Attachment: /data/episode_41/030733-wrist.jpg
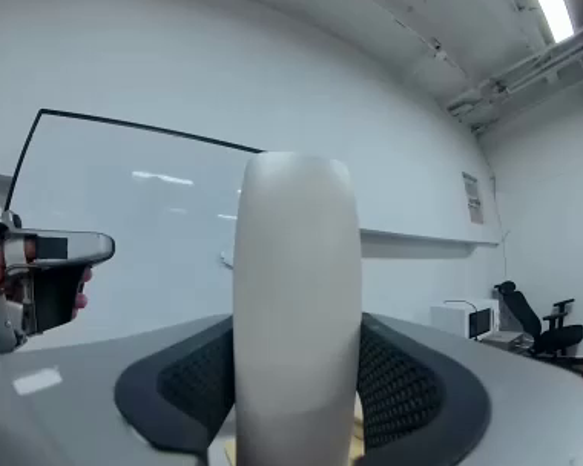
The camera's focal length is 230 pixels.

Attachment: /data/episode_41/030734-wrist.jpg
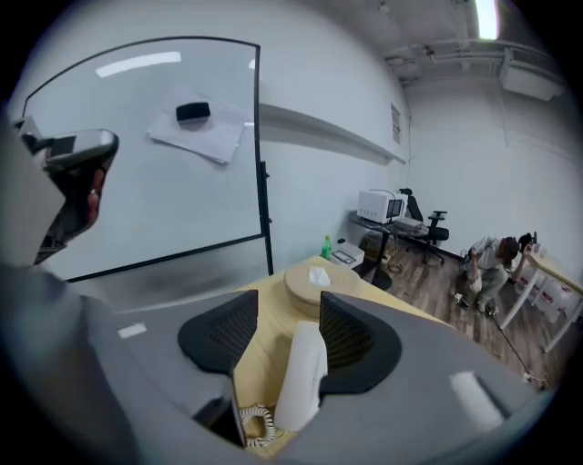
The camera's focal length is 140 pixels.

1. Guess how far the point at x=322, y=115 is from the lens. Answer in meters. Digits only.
0.765
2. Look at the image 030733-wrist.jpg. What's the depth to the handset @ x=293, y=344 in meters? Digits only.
0.082
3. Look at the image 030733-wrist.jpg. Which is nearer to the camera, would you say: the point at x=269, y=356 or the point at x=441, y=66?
point at x=269, y=356
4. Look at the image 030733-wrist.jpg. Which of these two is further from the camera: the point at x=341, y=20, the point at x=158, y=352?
point at x=341, y=20
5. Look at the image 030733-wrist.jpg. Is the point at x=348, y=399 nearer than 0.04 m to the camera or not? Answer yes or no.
No.
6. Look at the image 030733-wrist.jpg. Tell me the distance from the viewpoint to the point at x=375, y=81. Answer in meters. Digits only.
1.680
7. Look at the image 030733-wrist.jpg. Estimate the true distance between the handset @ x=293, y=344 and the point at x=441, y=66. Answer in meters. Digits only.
2.774
